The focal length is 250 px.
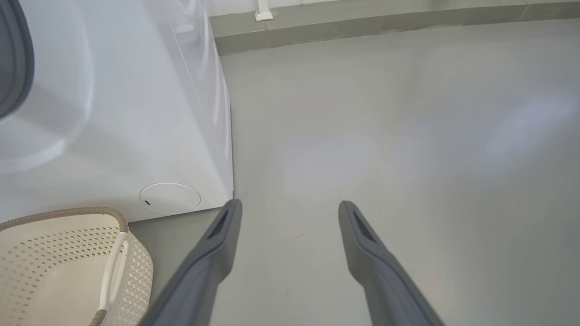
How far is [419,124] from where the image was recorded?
0.65 meters

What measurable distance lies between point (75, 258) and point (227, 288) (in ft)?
1.05

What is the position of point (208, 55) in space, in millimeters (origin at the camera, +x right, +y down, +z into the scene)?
(-164, -217, 486)

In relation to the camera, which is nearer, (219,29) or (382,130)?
(382,130)

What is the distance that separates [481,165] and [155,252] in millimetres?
725

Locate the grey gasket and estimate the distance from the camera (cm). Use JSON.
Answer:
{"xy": [16, 63], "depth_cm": 24.6}

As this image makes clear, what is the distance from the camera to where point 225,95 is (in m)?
0.65

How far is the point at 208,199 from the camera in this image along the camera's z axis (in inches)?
18.87

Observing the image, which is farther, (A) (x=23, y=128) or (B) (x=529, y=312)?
(B) (x=529, y=312)

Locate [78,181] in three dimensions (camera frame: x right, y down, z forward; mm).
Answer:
(-340, 29, 371)

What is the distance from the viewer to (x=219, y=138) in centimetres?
46.4

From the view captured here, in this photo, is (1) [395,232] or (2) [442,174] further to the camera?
(2) [442,174]

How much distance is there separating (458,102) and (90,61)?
2.718ft

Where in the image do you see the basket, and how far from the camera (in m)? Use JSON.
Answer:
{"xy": [39, 276], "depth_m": 0.427}

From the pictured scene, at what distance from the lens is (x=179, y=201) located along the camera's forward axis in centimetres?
46.5

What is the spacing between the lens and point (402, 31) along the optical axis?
3.273 feet

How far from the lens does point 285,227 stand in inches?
19.22

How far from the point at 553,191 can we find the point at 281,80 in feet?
2.45

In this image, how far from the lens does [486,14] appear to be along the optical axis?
99.9 cm
